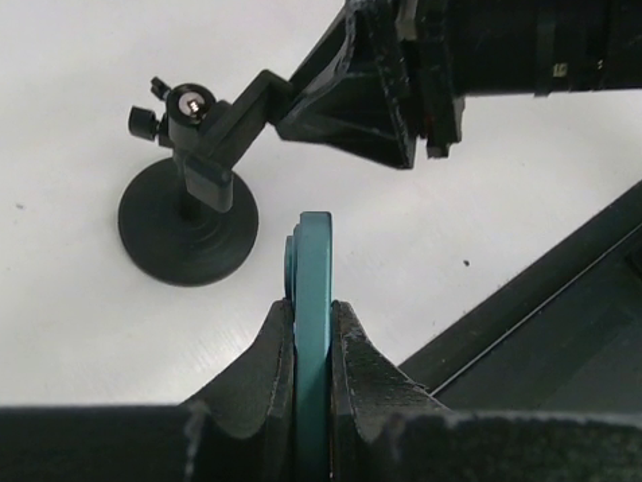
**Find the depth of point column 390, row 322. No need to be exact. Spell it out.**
forty-five centimetres

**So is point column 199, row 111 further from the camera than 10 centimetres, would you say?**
yes

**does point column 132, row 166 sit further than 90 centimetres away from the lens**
no

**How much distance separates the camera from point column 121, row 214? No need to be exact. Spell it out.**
forty-two centimetres

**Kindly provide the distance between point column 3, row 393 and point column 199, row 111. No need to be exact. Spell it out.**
twenty-six centimetres

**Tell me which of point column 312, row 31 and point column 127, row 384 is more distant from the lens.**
point column 312, row 31

